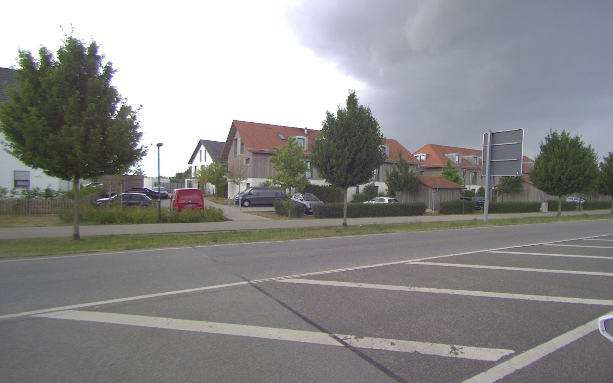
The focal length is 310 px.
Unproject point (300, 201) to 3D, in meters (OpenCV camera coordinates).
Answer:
(-0.65, 0.56, 24.69)

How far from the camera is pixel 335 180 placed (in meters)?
16.5

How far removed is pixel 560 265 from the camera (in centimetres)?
662

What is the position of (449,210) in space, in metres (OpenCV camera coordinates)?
(13.47, 1.50, 30.09)

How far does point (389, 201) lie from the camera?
85.7 feet

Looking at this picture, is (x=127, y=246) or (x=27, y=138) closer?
(x=127, y=246)

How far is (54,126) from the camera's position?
9998 millimetres

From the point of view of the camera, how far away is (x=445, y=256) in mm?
7413

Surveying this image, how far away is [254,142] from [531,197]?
120 feet

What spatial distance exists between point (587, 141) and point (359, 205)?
21017 mm

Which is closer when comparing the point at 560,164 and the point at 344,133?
the point at 344,133

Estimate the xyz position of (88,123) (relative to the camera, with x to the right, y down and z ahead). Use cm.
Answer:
(-698, -214, 996)

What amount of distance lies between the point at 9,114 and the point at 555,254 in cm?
1624

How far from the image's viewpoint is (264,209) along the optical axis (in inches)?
1090

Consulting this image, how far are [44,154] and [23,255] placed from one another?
4.67 m

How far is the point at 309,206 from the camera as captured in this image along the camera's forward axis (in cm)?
2572

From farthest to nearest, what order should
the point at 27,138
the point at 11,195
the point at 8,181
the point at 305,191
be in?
the point at 305,191 > the point at 8,181 > the point at 11,195 > the point at 27,138

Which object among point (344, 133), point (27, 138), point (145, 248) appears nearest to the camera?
point (145, 248)

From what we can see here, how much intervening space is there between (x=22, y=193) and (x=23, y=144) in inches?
458

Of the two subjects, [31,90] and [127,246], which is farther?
[31,90]

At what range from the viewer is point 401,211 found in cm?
2709

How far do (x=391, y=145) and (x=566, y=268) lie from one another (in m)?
46.1

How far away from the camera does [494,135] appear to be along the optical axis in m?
20.9
